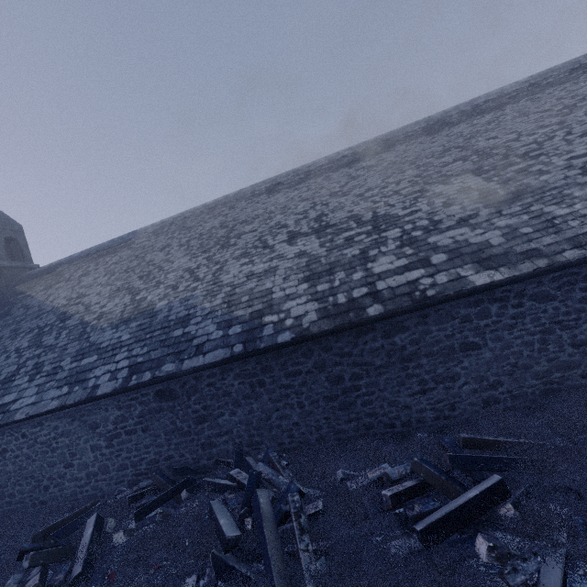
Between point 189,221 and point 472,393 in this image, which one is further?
point 189,221

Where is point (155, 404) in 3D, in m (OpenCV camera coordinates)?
(-3.43, 2.75, 7.30)

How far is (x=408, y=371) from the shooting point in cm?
624

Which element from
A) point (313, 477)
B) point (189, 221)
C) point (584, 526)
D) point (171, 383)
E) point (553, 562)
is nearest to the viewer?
point (553, 562)

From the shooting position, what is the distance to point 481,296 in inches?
234

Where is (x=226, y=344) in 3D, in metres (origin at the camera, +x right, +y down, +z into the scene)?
(-1.61, 1.22, 7.03)

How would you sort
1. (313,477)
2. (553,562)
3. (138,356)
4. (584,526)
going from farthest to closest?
1. (138,356)
2. (313,477)
3. (584,526)
4. (553,562)

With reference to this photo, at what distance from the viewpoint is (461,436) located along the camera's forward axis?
195 inches

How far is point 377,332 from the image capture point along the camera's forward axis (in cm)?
632

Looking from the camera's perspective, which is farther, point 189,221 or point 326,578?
point 189,221

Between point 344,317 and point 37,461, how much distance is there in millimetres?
9187

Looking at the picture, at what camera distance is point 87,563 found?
16.9 ft

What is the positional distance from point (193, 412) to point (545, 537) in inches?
256

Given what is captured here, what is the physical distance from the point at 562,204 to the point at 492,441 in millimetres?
5386

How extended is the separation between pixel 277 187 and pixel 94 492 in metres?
11.9

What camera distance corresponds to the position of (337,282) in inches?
283

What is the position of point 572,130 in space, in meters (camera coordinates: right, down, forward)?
(7.85, -4.58, 8.25)

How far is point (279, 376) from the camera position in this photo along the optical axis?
6730 millimetres

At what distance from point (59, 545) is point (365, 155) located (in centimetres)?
1449

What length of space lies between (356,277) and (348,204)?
356cm

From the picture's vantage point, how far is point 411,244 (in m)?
7.21

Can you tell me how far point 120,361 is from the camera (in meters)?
7.94
